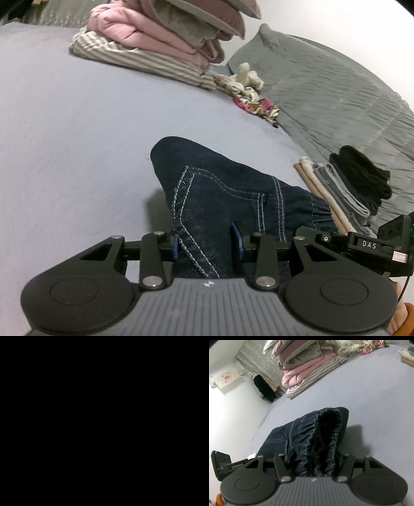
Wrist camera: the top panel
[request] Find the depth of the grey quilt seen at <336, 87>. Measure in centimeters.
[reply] About 82.6 cm.
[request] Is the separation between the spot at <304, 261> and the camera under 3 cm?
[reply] no
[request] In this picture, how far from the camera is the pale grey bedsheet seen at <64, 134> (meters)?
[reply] 0.247 m or so.
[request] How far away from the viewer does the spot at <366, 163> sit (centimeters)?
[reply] 49.0 cm.
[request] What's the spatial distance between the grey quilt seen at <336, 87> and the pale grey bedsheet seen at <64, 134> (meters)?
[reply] Roughly 1.204 m.
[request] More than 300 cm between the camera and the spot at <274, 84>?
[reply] no
